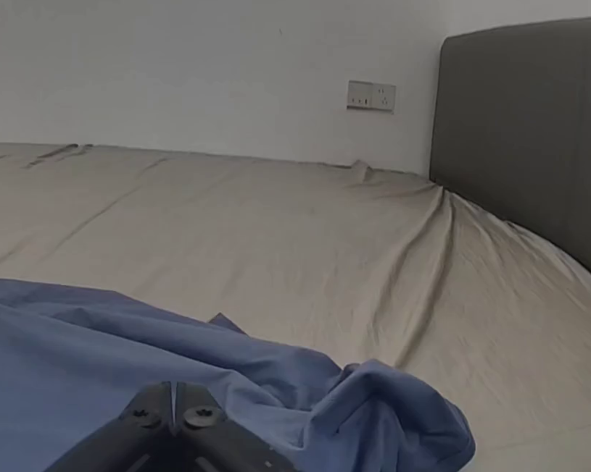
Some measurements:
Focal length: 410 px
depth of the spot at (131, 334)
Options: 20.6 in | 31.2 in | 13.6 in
13.6 in
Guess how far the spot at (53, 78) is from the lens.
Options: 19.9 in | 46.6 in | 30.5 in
46.6 in
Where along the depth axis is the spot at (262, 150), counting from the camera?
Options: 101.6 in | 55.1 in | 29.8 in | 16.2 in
55.1 in
